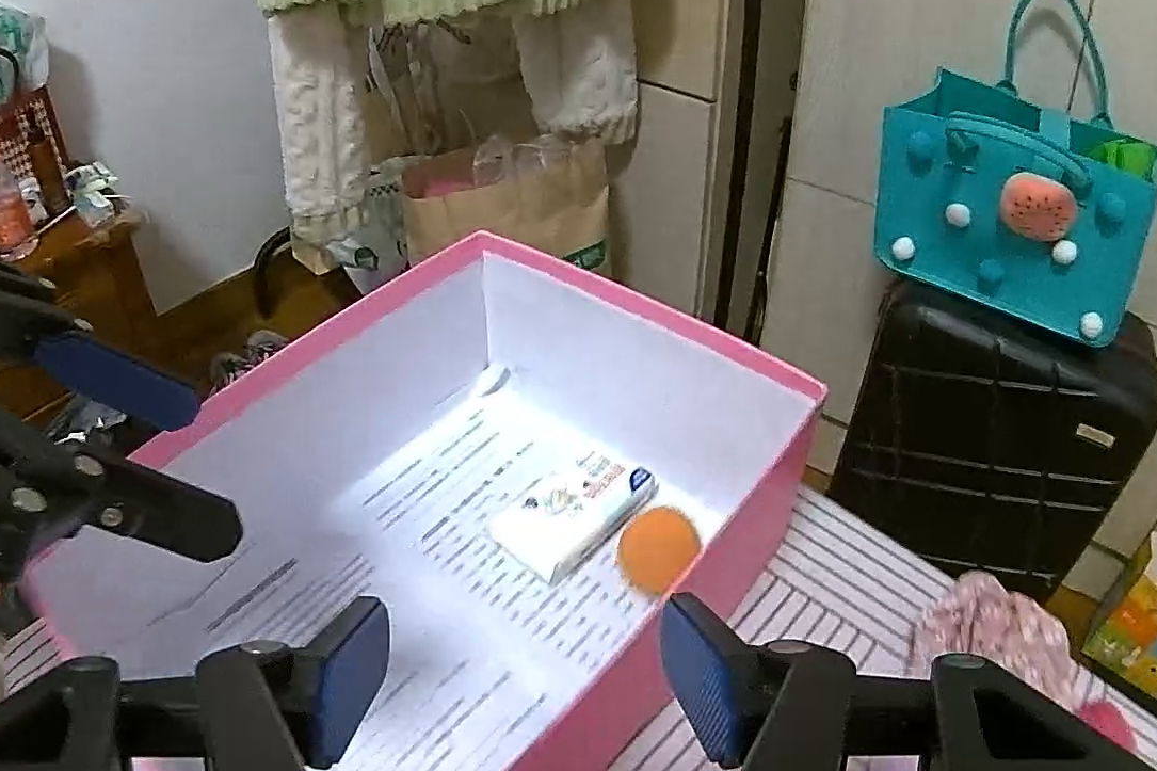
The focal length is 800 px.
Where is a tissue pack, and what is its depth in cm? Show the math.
Location: (574, 510)
Endpoints: (548, 478), (602, 543)
Span in pixels = sqrt((602 - 548)**2 + (543 - 478)**2) = 85 px
Actual span ~ 4.3 cm
Distance = focal length * actual span / span in pixels = 800 * 4.3 / 85 = 40.5 cm
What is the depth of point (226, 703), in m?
0.085
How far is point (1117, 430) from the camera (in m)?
0.659
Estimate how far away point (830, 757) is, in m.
0.073
